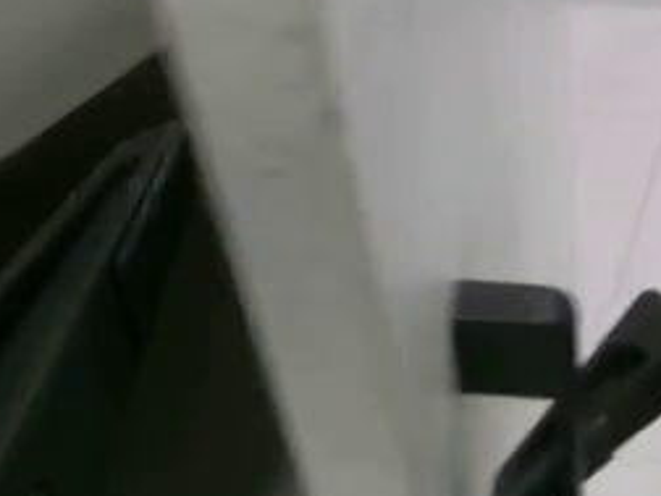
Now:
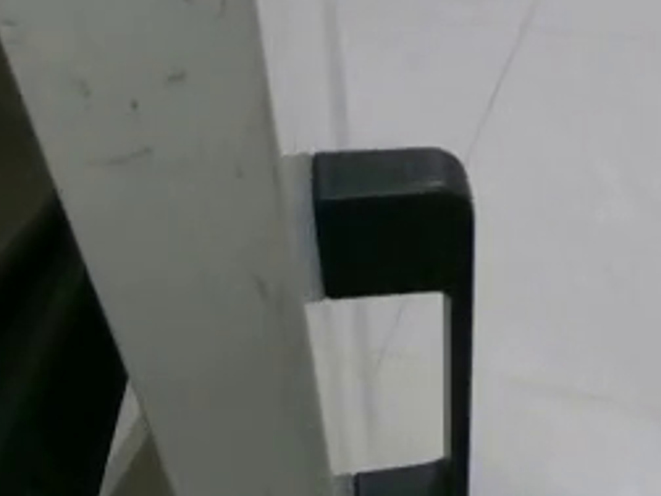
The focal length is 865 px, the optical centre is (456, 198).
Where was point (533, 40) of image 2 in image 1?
out of view
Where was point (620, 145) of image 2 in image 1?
out of view
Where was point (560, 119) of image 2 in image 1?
out of view
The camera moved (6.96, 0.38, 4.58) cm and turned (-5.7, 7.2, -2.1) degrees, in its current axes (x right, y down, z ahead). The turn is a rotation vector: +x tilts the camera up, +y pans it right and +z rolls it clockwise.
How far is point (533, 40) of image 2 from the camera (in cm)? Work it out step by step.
Same point in image 1: out of view, so can't triangulate
Estimated depth ~ 117.8 cm
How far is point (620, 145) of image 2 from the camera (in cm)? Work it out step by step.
Same point in image 1: out of view, so can't triangulate
Estimated depth ~ 102.4 cm
